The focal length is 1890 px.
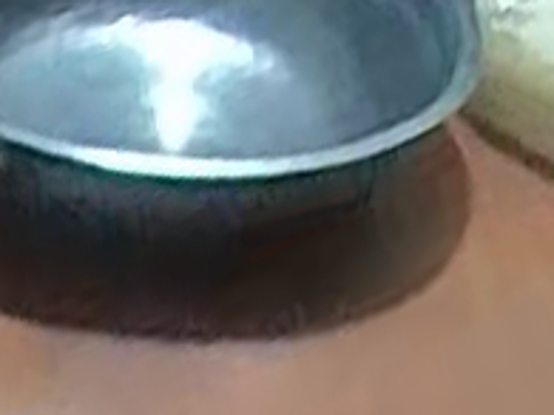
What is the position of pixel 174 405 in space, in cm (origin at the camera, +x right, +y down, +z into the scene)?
(-3.1, 5.9, 57.4)

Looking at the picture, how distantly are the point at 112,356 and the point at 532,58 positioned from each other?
0.20 metres

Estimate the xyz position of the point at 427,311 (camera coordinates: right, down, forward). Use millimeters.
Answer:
(49, 34, 630)

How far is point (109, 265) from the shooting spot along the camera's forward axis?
1.978ft

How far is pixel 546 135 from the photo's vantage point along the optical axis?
0.68 meters

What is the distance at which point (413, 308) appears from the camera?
628 mm

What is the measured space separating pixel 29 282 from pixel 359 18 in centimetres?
18.8

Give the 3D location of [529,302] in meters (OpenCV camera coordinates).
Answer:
(0.083, 0.031, 0.641)

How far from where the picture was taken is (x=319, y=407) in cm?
57.6

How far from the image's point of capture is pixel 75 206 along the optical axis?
1.993 feet

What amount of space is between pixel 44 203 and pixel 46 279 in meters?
0.03

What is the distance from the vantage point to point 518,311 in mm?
637

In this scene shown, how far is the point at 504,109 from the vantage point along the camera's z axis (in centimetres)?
68.1

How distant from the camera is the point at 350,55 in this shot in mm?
736

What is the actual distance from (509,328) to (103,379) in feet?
0.45

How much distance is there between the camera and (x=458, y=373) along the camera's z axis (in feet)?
1.99
